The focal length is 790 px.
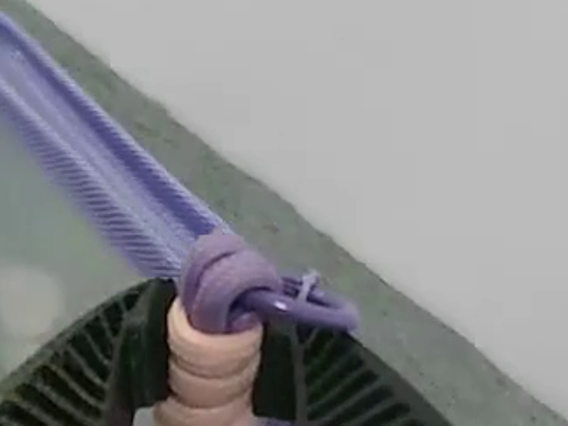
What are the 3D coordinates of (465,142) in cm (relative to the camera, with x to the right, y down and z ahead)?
(11.7, -4.5, 51.1)

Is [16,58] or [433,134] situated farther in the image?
[433,134]

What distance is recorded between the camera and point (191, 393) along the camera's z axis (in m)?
0.12

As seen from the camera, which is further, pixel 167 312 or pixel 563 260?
pixel 563 260

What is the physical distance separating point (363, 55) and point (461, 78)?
0.06 metres

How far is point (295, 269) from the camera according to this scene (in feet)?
1.64

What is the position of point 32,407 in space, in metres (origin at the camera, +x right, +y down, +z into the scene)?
(-0.030, 0.023, 0.095)

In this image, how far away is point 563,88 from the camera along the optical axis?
486 millimetres

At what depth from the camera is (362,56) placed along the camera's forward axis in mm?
486

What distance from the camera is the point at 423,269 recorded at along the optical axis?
0.57 m

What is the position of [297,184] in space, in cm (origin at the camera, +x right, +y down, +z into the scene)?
(0.9, -1.9, 54.0)

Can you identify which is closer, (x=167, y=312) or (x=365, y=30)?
(x=167, y=312)

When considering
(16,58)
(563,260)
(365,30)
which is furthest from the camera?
(563,260)

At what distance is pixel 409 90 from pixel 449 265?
137 millimetres

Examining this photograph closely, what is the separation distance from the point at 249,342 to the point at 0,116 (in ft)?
0.42

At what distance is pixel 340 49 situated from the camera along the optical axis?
1.593ft

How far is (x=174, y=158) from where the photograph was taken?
48.7 centimetres

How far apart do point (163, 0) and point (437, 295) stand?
0.926 feet

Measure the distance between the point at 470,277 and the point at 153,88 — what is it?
0.26m

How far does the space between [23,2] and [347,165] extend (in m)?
0.23

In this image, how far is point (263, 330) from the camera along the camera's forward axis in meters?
0.12

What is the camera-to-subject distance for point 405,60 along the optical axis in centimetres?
48.5

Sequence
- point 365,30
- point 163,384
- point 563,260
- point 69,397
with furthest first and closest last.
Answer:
point 563,260 → point 365,30 → point 163,384 → point 69,397
